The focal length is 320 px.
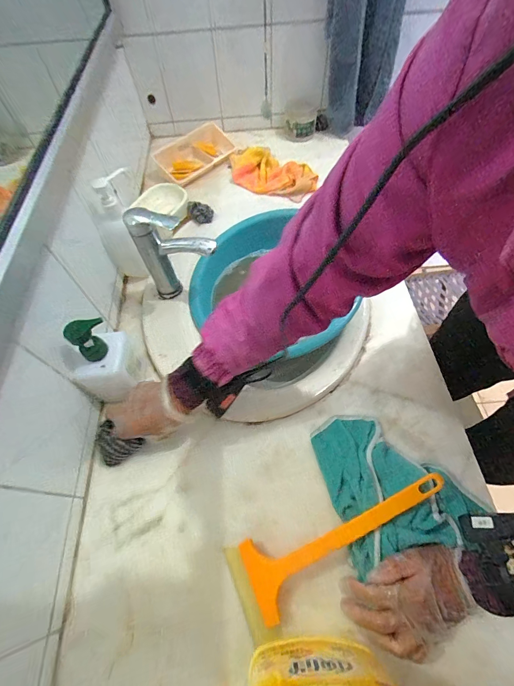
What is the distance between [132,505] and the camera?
47.3 cm

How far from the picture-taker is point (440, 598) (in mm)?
366

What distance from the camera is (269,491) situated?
47.8 cm

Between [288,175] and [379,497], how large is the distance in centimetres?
76.3

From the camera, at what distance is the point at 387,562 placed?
1.270 feet

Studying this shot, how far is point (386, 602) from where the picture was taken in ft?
1.212

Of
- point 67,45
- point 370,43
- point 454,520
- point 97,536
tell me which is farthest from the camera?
point 67,45

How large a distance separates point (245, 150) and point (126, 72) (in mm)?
343

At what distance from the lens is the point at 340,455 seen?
0.483 m

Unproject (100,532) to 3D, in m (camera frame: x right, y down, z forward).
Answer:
(-0.227, 0.273, 0.457)

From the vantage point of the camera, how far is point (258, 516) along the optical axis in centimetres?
45.9

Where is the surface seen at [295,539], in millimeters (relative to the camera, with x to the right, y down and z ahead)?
(54, 274, 440)

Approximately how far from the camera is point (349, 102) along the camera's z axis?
33.94 inches

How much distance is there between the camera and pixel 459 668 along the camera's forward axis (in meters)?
0.378

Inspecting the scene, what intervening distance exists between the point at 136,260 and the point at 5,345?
38.7 centimetres

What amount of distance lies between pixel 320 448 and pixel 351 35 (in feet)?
3.052

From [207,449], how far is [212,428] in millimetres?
33

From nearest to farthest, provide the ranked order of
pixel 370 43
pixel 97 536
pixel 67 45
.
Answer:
pixel 97 536, pixel 370 43, pixel 67 45

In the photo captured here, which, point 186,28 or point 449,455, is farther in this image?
point 186,28

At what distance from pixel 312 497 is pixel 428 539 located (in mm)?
154

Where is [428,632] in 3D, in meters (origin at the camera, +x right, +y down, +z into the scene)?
(0.197, 0.331, 0.363)

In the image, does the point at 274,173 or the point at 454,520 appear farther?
the point at 274,173

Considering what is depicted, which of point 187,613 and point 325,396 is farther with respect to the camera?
point 325,396
